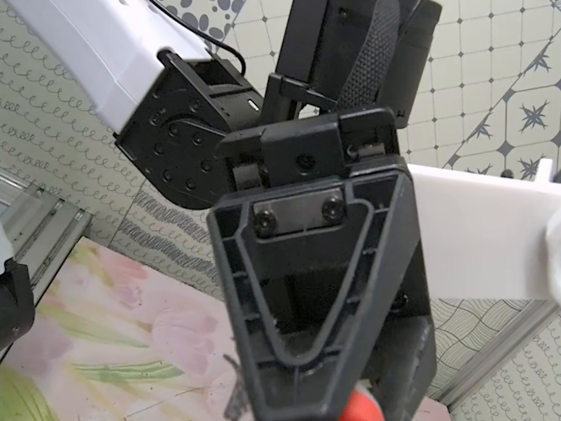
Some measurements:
distance camera point (41,224)
Use millimetres.
655 mm

Please determine how far apart point (41,224) and point (241,142) are. Use millimetres.
576 mm

How far back from the lens is point (307,91)? Use millimetres.
221 mm

